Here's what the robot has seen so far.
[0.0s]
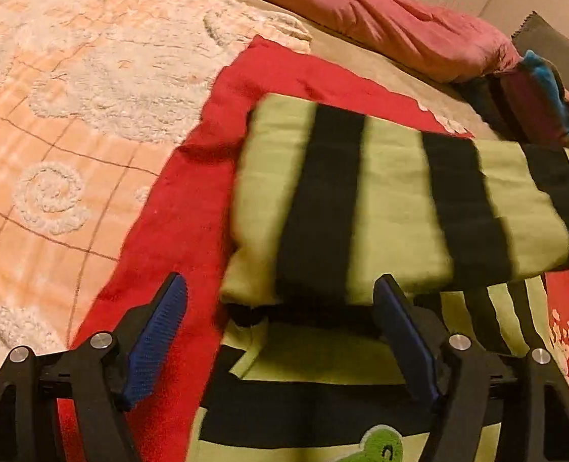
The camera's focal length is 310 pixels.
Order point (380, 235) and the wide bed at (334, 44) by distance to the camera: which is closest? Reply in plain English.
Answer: Going with point (380, 235).
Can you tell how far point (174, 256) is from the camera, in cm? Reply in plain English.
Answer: 18.5 cm.
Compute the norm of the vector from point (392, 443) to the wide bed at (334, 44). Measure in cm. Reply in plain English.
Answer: Looks like 66.4 cm.
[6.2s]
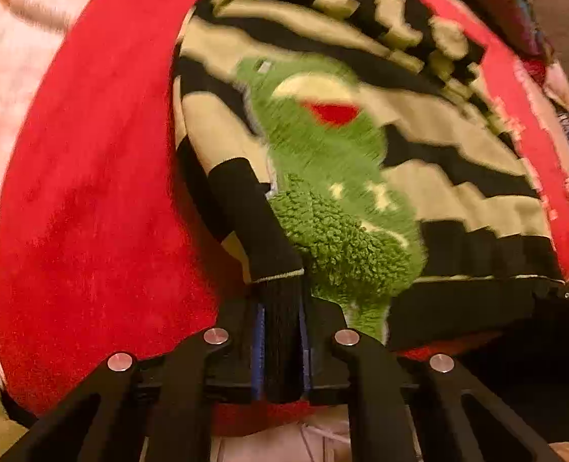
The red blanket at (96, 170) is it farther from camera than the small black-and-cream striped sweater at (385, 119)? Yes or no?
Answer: No.
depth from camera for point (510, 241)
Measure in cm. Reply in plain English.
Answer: The camera is 22.2 cm from point (510, 241).
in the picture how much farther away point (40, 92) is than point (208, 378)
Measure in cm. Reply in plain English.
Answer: Looks like 3.9 cm.
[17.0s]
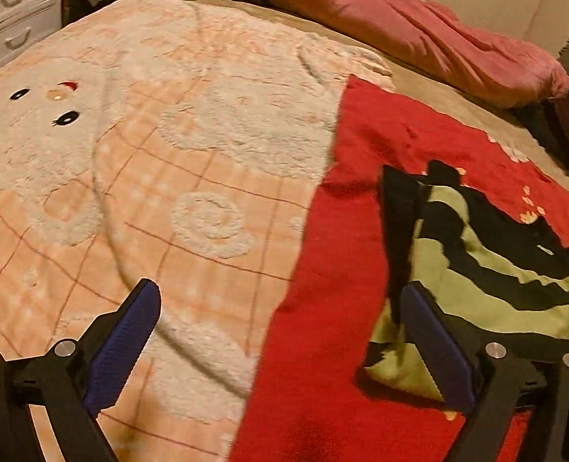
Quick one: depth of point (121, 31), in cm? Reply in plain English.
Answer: Close to 43.0 cm.
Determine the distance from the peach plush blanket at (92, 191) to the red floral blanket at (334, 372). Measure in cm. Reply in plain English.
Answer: Around 24.5 cm.
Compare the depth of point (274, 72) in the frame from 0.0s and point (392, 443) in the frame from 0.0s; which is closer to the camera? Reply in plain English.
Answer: point (392, 443) in the frame from 0.0s
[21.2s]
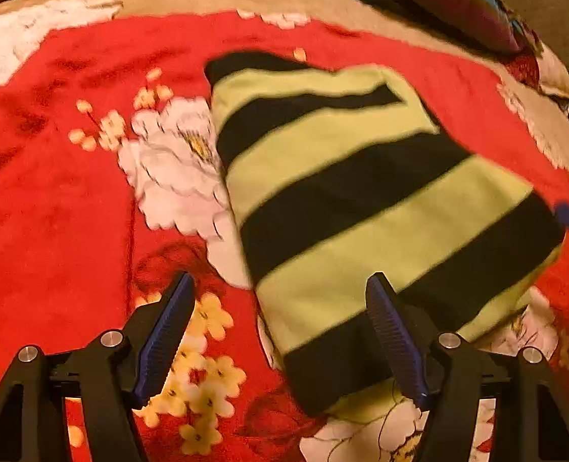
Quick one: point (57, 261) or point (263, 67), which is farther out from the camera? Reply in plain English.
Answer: Point (263, 67) is deeper.
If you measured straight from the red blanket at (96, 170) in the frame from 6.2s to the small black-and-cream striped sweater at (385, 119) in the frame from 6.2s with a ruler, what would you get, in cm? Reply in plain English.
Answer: 19.2 cm or so.
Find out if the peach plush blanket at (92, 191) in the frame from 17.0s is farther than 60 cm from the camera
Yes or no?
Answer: No.
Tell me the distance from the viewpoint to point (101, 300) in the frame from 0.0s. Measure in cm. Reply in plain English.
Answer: 15.4 cm, roughly.
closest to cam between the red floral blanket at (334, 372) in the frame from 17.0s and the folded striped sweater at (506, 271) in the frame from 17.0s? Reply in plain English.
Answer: I'd say the red floral blanket.
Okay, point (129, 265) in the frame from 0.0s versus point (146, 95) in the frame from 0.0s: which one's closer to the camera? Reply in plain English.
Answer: Closer: point (129, 265) in the frame from 0.0s
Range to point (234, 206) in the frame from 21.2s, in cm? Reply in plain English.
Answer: Estimated at 19.7 cm.
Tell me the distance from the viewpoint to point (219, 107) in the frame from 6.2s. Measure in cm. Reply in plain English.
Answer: Roughly 12.9 cm.
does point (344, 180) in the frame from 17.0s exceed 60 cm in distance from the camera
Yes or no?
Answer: No.
